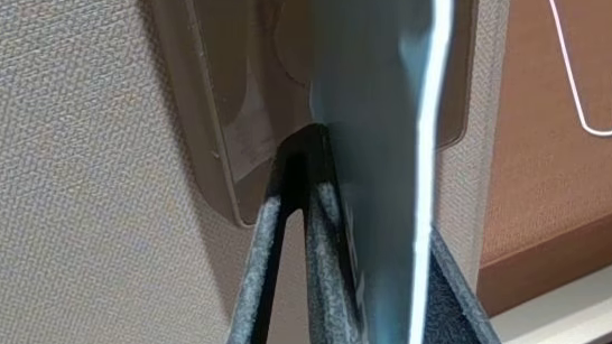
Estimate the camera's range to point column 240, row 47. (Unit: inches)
I'd estimate 6.1 in.
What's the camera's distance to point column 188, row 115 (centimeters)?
17.2 cm from the camera.
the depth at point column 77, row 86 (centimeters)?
Looks like 16.0 cm.
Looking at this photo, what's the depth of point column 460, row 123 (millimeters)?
Close to 201 mm.
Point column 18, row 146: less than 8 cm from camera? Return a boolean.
False
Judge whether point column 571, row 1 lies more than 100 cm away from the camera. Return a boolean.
False
